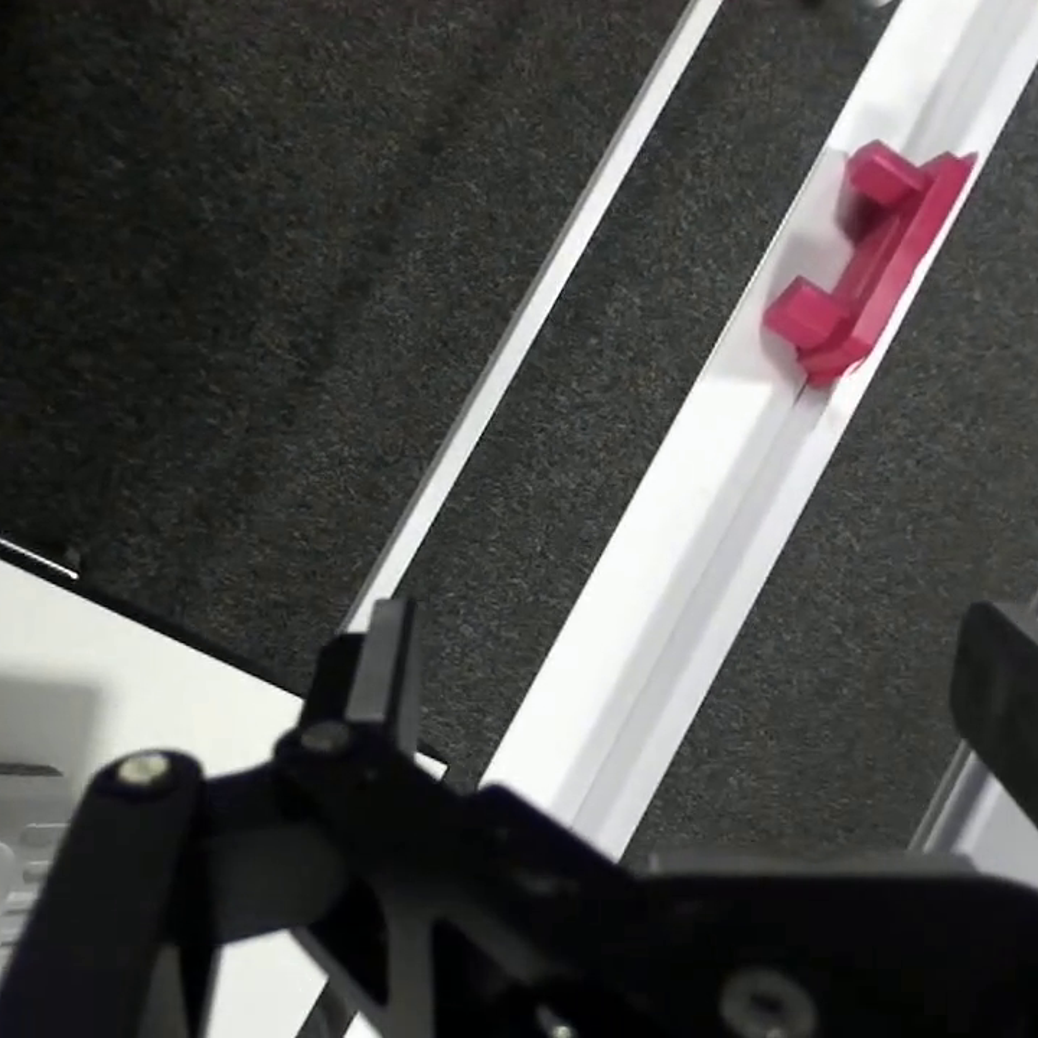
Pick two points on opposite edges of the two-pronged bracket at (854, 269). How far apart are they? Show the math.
Physical size ≈ 12.1 cm
Edge pixels: (800, 367), (912, 164)
Apparent size = sqrt((912 - 800)^2 + (367 - 164)^2) = 232 px
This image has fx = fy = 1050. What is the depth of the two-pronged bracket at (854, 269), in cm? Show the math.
Depth = focal length * physical size / apparent size = 1050 * 12.1 / 232 = 54.8 cm
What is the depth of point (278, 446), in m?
1.086
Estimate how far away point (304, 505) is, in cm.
110.7
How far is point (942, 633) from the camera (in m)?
1.546
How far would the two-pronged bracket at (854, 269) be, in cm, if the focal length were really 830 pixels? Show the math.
Depth = focal length * physical size / apparent size = 830 * 12.1 / 232 = 43.3 cm
